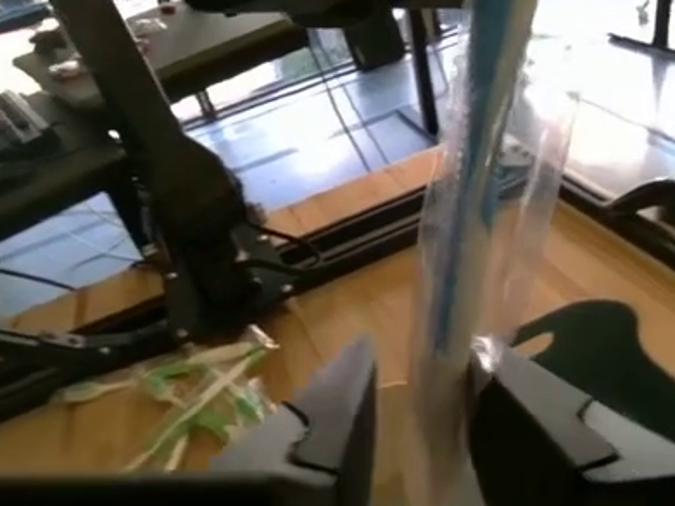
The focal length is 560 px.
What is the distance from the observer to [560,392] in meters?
0.07

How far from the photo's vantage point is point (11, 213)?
31.50 inches

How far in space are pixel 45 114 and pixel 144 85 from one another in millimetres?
661

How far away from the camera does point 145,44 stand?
100.0 centimetres

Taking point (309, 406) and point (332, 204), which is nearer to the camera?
point (309, 406)

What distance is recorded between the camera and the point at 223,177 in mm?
509

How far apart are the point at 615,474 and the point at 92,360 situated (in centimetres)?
54.7

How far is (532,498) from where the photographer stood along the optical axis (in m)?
0.07

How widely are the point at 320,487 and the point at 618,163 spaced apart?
7.775ft

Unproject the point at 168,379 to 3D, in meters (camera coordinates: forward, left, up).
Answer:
(0.511, 0.151, -0.113)

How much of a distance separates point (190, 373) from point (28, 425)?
157 mm

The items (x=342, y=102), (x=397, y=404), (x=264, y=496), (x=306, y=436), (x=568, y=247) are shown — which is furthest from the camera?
(x=342, y=102)

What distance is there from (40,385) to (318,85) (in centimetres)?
323.6

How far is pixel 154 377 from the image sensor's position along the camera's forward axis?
514mm

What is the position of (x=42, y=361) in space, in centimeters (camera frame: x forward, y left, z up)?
(52.0, 26.7, -9.9)

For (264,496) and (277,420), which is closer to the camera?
(264,496)

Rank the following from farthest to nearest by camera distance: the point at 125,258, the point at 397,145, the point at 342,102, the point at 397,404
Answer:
the point at 342,102 → the point at 397,145 → the point at 125,258 → the point at 397,404

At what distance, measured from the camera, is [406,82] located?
3273 millimetres

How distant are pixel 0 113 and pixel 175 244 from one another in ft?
2.54

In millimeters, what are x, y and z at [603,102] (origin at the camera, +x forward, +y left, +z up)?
(2516, -1237, 699)

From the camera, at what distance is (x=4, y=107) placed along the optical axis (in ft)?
3.56

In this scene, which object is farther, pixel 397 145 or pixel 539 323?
pixel 397 145

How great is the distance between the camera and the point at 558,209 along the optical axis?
573 mm
